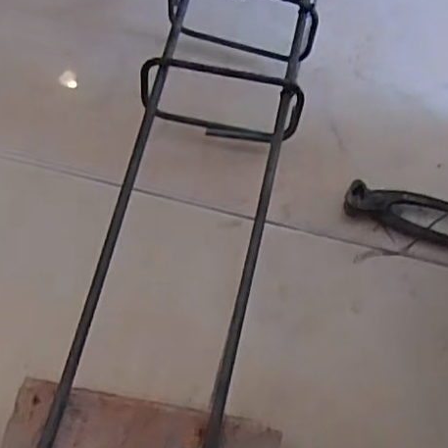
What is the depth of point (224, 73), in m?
0.530
